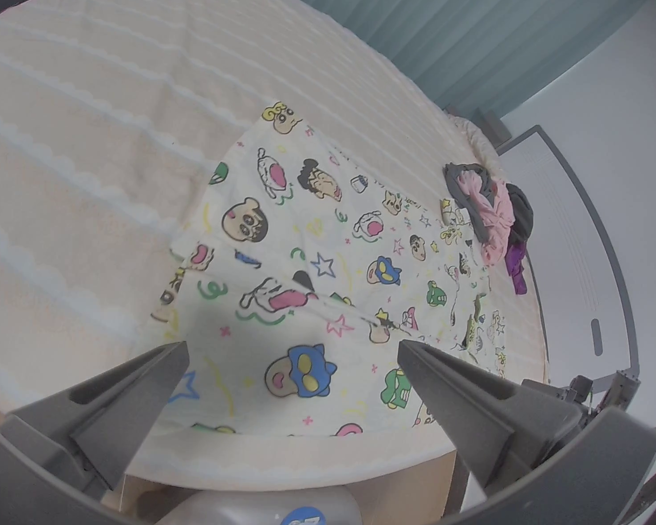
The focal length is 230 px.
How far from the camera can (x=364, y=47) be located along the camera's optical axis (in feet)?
2.423

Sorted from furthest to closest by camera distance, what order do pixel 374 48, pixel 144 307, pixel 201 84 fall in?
pixel 374 48 → pixel 201 84 → pixel 144 307

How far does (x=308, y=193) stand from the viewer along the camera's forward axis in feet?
0.807

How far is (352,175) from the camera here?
0.304 m

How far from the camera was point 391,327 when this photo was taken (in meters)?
0.243

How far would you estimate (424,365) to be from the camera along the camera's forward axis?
0.262 feet

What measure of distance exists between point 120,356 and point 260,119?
0.891 ft

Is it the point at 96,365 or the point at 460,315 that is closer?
the point at 96,365

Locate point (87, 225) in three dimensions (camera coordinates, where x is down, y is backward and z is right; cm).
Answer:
(-2.1, -10.6, -16.6)

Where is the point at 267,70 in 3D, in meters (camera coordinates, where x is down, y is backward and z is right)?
(-0.305, -0.285, -0.087)

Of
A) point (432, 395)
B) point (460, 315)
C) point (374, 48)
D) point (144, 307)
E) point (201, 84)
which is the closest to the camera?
point (432, 395)

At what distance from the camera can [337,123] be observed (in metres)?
0.343

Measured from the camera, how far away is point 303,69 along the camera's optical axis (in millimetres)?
354

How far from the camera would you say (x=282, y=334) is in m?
0.164

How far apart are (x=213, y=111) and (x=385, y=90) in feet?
2.032

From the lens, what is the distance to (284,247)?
7.93 inches

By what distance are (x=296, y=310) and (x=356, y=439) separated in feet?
0.440

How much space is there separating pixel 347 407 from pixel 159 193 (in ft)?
0.767

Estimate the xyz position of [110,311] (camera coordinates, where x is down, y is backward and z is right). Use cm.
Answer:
(3.5, -10.6, -13.4)

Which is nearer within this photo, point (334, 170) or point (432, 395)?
point (432, 395)

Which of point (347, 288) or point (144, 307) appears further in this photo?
point (347, 288)

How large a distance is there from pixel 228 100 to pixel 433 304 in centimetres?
38.4

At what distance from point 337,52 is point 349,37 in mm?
347
